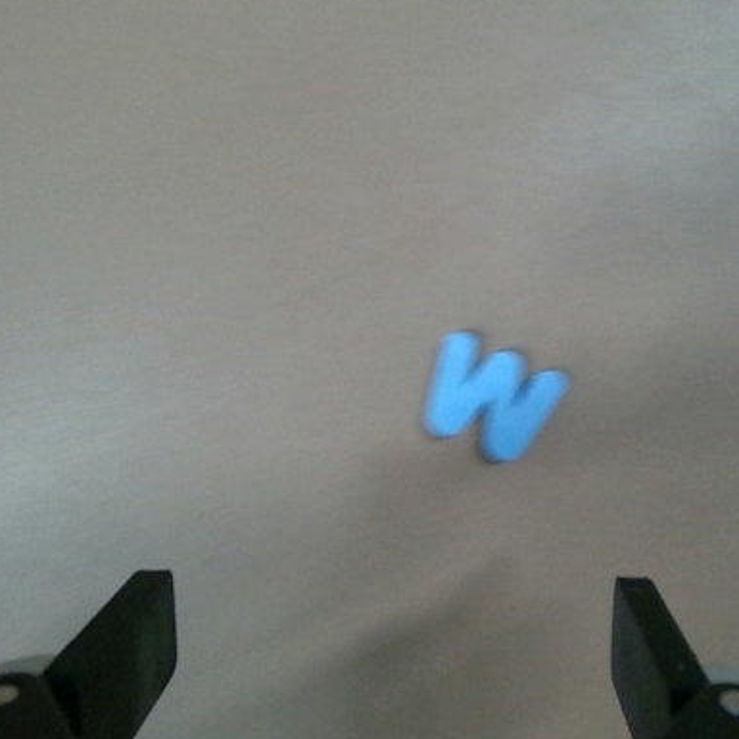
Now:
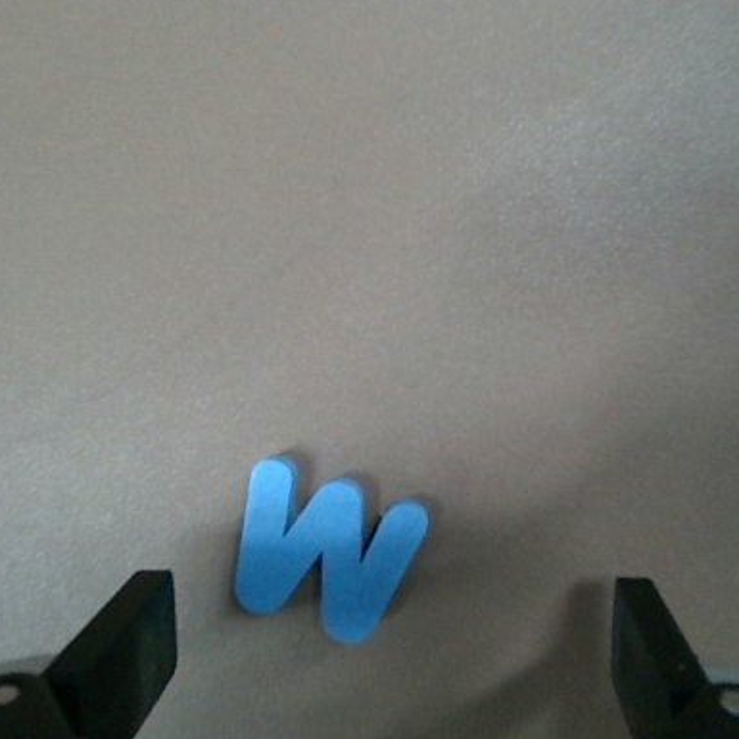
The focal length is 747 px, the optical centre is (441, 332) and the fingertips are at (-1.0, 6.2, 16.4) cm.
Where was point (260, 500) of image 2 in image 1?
[448, 359]
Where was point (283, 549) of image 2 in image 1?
[461, 393]
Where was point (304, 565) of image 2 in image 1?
[476, 405]
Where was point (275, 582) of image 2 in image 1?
[454, 414]
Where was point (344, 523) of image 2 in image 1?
[505, 379]
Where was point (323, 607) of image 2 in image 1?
[487, 434]
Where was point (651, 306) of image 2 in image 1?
[728, 252]
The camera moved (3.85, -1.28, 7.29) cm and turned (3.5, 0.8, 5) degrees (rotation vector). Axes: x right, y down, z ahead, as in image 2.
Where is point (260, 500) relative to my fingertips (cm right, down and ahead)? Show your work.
Same point in image 1: (448, 359)
Lens distortion: small
Without the rotation = (448, 359) rotated by (-3.5, -0.8, -5) degrees = (442, 405)
Disparity in x = 442 − 260 = 182 px
Pixels from centre = 442 − 441 = 1 px
Depth = (focal length × move right − pixels from centre × move ahead) ÷ disparity = (747 × 3.85 − 1 × 7.29) ÷ 182 = (2875.95 − 7.29) ÷ 182 = 2868.66 ÷ 182 = 15.8 cm
Right of the camera = (x − centre x) × depth ÷ focal length = (260 − 441) × 15.8 ÷ 747 = -3.8 cm
Down from the camera = (y − centre y) × depth ÷ focal length = (500 − 332) × 15.8 ÷ 747 = 3.6 cm
Offset = (right, down, depth) − fingertips = (-3.8, 3.6, 15.8) − (-1.0, 6.2, 16.4) = (-2.8, -2.6, -0.6) cm
Between the fingers? no
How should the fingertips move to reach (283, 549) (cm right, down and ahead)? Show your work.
Same point in image 1: (461, 393)
Lens distortion: small
Without the rotation = (461, 393) rotated by (-3.5, -0.8, -5) degrees = (458, 438)
Disparity in x = 458 − 283 = 175 px
Pixels from centre = 458 − 441 = 17 px
Depth = (focal length × move right − pixels from centre × move ahead) ÷ disparity = (747 × 3.85 − 17 × 7.29) ÷ 175 = (2875.95 − 123.93) ÷ 175 = 2752.02 ÷ 175 = 15.7 cm
Right of the camera = (x − centre x) × depth ÷ focal length = (283 − 441) × 15.7 ÷ 747 = -3.3 cm
Down from the camera = (y − centre y) × depth ÷ focal length = (549 − 332) × 15.7 ÷ 747 = 4.6 cm
Offset = (right, down, depth) − fingertips = (-3.3, 4.6, 15.7) − (-1.0, 6.2, 16.4) = (-2.3, -1.6, -0.7) cm
Between the fingers? maybe
